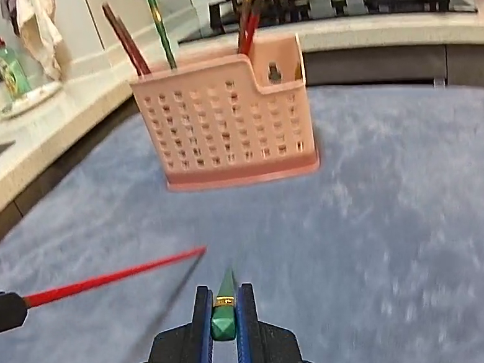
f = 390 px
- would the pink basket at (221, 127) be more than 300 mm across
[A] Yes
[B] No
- B
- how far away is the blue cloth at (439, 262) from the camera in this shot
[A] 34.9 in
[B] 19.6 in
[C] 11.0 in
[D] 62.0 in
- C
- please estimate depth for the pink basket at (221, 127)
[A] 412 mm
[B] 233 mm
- A
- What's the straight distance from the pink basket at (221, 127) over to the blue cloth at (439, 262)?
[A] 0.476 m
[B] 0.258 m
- B
